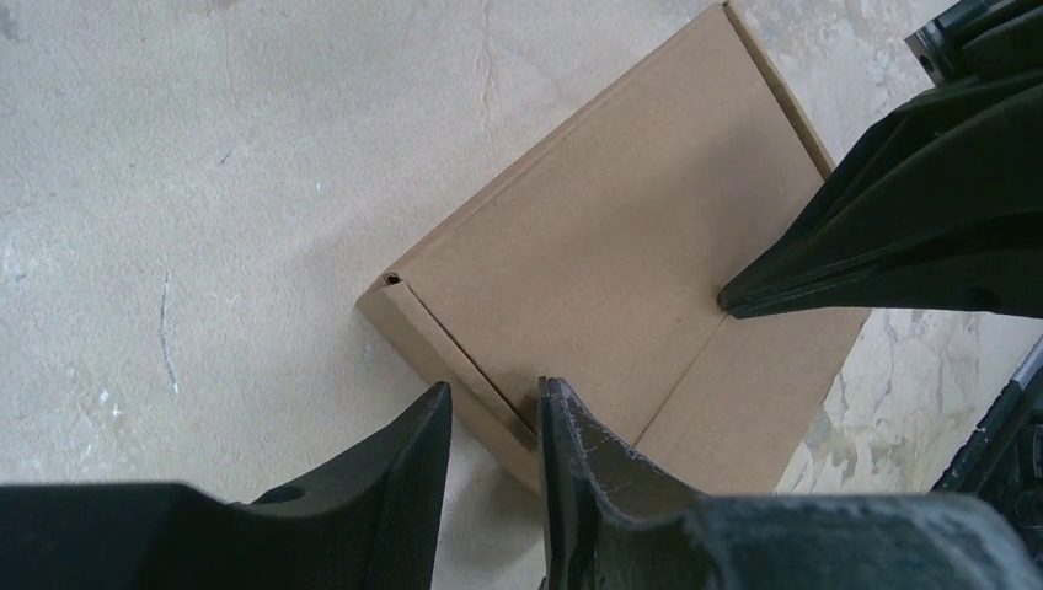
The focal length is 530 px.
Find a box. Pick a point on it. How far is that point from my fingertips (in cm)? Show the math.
Where the fingertips would meet: pixel (501, 386), depth ~ 14.8 cm
Box: pixel (559, 283), depth ~ 16.2 cm
Forward = object depth - fingertip depth = 16.2 - 14.8 = 1.4 cm
Right of the fingertips ~ 1.7 cm
Down from the fingertips ~ -2.9 cm
Distance = sqrt(forward**2 + right**2 + down**2) = sqrt(1.4**2 + 1.7**2 + (-2.9)**2) = 3.6 cm
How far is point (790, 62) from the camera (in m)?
0.305
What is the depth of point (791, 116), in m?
0.220
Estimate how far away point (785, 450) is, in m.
0.190
